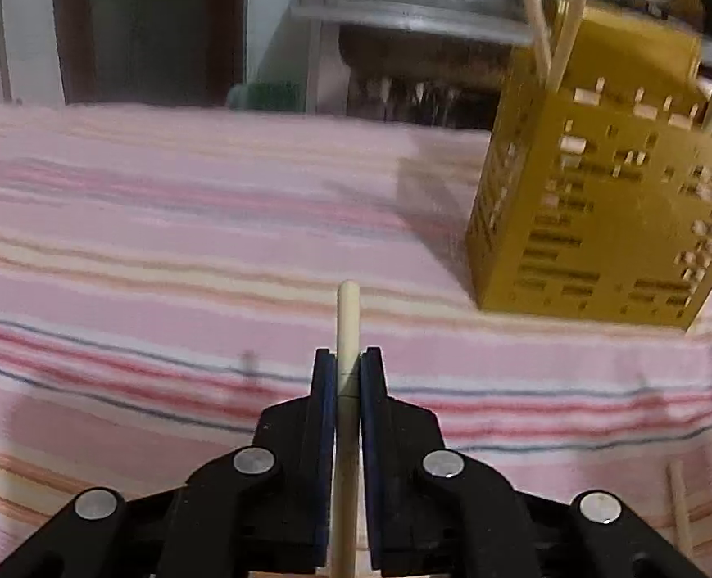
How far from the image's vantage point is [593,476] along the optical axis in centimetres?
20.0

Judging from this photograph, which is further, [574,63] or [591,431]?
[574,63]

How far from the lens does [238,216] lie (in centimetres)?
30.9

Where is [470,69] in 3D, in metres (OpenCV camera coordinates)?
(0.250, -0.466, 0.996)

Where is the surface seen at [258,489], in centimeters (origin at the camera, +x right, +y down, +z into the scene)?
(-1.4, 3.1, 7.1)

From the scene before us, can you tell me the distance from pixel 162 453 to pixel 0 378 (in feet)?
0.304

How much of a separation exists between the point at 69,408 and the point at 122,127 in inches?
10.62

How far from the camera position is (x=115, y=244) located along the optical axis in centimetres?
27.6

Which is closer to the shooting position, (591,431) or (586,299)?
(591,431)

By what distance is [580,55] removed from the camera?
24.6 cm

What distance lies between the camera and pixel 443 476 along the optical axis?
0.075 metres

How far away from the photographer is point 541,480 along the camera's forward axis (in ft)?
0.654

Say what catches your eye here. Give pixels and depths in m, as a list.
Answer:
- yellow perforated utensil holder (609, 211): 0.230 m
- pink striped tablecloth (102, 252): 0.269 m
- loose chopstick (681, 510): 0.184 m
- pale wooden chopstick (347, 318): 0.133 m

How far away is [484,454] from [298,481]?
0.153 metres

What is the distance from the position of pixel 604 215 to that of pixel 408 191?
0.154 meters

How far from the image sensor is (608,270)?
0.833ft

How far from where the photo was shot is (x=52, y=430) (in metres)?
0.185

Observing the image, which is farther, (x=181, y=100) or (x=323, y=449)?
(x=181, y=100)
